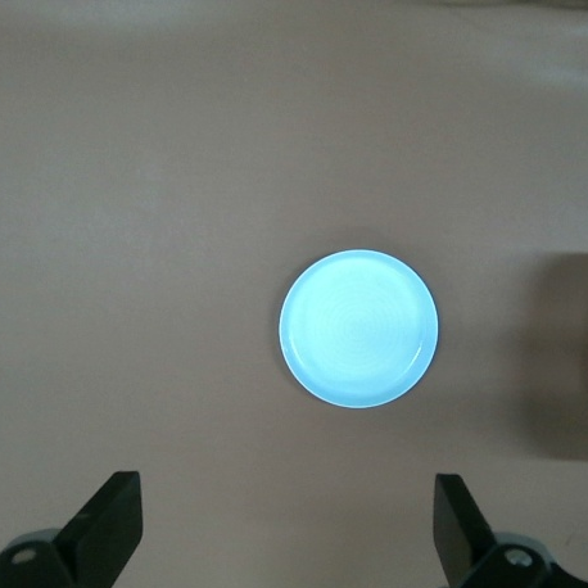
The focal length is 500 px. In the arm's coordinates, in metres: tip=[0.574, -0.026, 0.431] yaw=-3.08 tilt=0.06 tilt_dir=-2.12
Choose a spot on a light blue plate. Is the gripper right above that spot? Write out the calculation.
Light blue plate: pixel (358, 315)
Going straight down, the gripper lands at: (297, 353)
Gap right in the picture ≈ 0.074 m
Gap up in the picture ≈ 0.044 m
Picture right, in the arm's axes = (cos(yaw), sin(yaw)) = (cos(-3.08), sin(-3.08)) = (-0.998, -0.062)
Picture up, in the arm's axes = (-sin(yaw), cos(yaw)) = (0.062, -0.998)
Move = gap right × picture right + gap up × picture up = 0.074 × (-0.998, -0.062) + 0.044 × (0.062, -0.998) = (-0.071, -0.049) m
Goal = tip + move = (0.574, -0.026) + (-0.071, -0.049) = (0.503, -0.075) m
Distance to move = √((-0.071)² + (-0.049)²) = 0.086 m
Lined up (within 0.02 m)? 0.086 ≥ 0.02, so no
